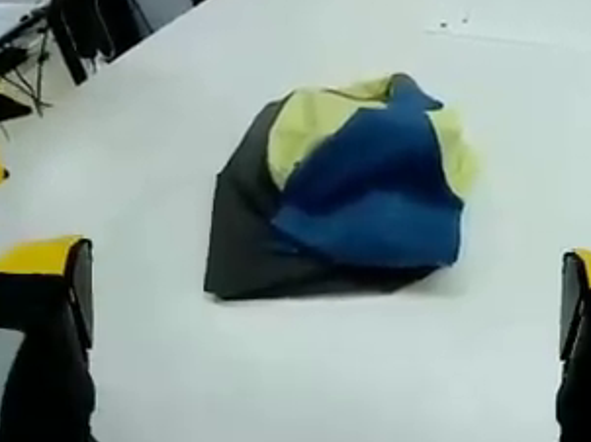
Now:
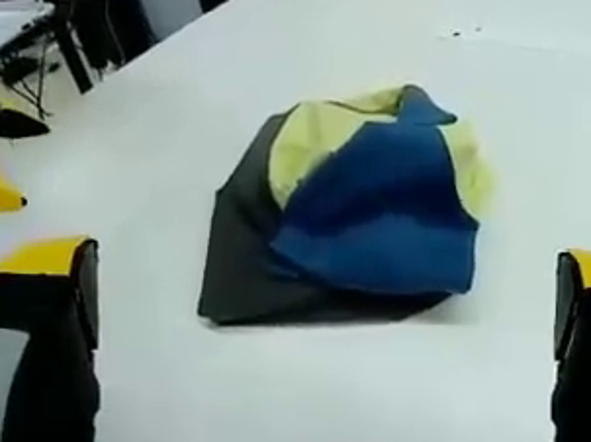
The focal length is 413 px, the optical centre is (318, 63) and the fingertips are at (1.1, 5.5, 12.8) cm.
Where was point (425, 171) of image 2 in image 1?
[414, 153]
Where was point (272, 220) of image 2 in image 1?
[272, 201]
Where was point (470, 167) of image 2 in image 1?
[456, 150]
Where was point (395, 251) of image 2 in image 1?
[387, 228]
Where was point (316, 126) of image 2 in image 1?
[311, 112]
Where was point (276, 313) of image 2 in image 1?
[278, 287]
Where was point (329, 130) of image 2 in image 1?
[324, 115]
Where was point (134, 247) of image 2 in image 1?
[134, 234]
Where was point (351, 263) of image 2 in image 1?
[347, 239]
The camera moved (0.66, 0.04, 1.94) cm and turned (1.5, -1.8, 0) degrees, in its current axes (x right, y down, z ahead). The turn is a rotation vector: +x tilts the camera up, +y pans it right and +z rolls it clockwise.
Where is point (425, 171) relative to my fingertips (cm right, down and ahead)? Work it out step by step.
Match in image 1: (414, 153)
Lens distortion: small
With the camera's turn undone = (414, 153) rotated by (-1.5, 1.8, 0) degrees = (428, 165)
Parallax in y = 165 - 171 = -6 px, too small to triangulate
Estimated depth ≈ 24.6 cm
Right of the camera ≈ 6.7 cm
Down from the camera ≈ 6.8 cm
From the fingertips = (right, down, depth) - fingertips = (6.7, 6.8, 24.6) - (1.1, 5.5, 12.8) = (5.6, 1.3, 11.8) cm
Is that point where the fingertips would close? no
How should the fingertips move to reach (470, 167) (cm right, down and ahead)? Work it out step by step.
Match in image 1: (456, 150)
Lens distortion: too large to triangulate
Estimated depth ≈ 25.0 cm
Right of the camera ≈ 9.9 cm
Down from the camera ≈ 6.8 cm
From the fingertips = (right, down, depth) - fingertips = (9.9, 6.8, 25.0) - (1.1, 5.5, 12.8) = (8.8, 1.3, 12.2) cm
Is that point where the fingertips would close? no
